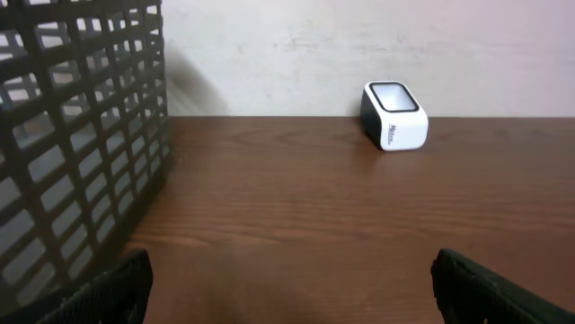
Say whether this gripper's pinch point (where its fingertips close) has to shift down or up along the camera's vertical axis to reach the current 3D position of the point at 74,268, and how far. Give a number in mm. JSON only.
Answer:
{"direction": "down", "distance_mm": 48}

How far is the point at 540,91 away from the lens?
643mm

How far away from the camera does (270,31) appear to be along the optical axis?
1.770 feet

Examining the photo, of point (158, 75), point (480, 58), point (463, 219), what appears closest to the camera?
point (158, 75)

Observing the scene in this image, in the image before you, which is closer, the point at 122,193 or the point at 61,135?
the point at 61,135

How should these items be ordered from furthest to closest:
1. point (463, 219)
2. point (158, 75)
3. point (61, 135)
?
point (463, 219), point (158, 75), point (61, 135)

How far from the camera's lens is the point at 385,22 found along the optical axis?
54.5 centimetres

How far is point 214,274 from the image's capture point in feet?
0.94

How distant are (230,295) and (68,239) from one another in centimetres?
13.8

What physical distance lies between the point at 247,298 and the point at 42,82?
0.22 m

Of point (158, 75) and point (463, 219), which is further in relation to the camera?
point (463, 219)

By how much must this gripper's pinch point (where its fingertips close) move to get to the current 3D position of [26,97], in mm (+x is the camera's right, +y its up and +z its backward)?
(-145, 70, -65)

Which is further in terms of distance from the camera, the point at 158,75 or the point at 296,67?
the point at 296,67

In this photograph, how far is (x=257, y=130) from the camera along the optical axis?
0.56 metres

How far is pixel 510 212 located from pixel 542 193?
0.08 metres

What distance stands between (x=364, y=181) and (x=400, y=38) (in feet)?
1.04

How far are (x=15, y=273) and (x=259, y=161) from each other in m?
0.33

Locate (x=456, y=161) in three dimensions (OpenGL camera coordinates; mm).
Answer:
(280, 2, -486)

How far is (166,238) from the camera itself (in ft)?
1.06

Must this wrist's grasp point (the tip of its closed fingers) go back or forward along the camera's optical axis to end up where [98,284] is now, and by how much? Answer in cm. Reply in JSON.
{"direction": "back", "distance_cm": 2.2}

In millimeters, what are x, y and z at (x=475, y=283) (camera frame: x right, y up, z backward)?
(47, -30, -72)

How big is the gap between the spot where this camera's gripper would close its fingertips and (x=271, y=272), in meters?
0.21

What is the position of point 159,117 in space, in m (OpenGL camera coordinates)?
(-0.156, 0.054, -0.348)

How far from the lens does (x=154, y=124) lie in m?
0.34

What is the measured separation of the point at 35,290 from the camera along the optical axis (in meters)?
0.18

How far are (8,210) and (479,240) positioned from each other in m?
0.42

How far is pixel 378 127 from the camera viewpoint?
49.6 cm
